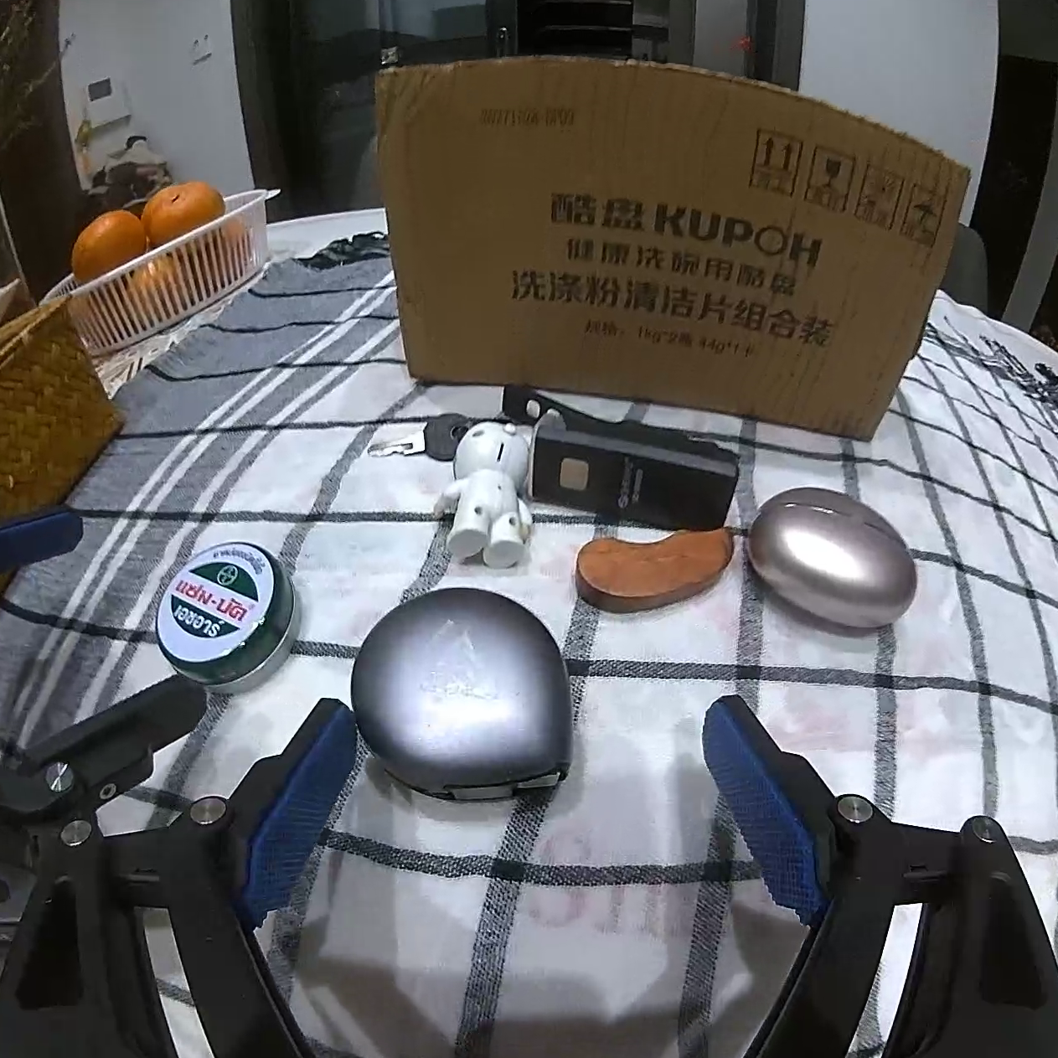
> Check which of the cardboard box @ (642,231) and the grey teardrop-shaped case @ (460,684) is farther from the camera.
cardboard box
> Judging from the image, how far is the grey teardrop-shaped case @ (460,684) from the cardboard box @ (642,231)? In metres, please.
0.17
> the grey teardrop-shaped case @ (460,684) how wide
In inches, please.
2
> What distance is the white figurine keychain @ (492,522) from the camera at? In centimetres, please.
16
